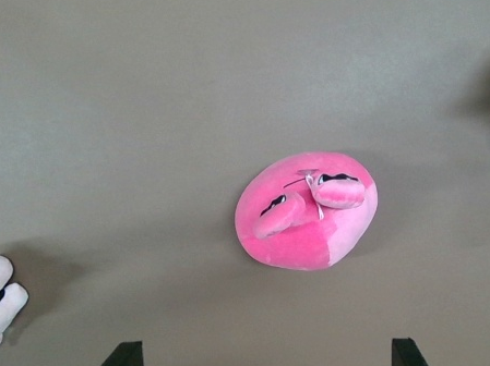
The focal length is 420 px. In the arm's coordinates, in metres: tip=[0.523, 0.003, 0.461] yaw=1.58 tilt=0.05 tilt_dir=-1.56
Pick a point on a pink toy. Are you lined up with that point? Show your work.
Pink toy: at (307, 209)
Where the gripper would land: (295, 222)
Error right in the picture ~ 0.012 m
Error up in the picture ~ 0.008 m
Picture right, in the arm's axes = (cos(yaw), sin(yaw)) = (cos(1.58), sin(1.58)) = (-0.009, 1.000)
Picture up, in the arm's axes = (-sin(yaw), cos(yaw)) = (-1.000, -0.009)
Move = error right * picture right + error up * picture up = 0.012 * (-0.009, 1.000) + 0.008 * (-1.000, -0.009) = (-0.008, 0.012) m
Target = tip + move = (0.523, 0.003) + (-0.008, 0.012) = (0.515, 0.015) m
Distance to move = sqrt((-0.008)**2 + 0.012**2) = 0.014 m
Lined up (within 0.02 m)? 0.014 < 0.02, so yes
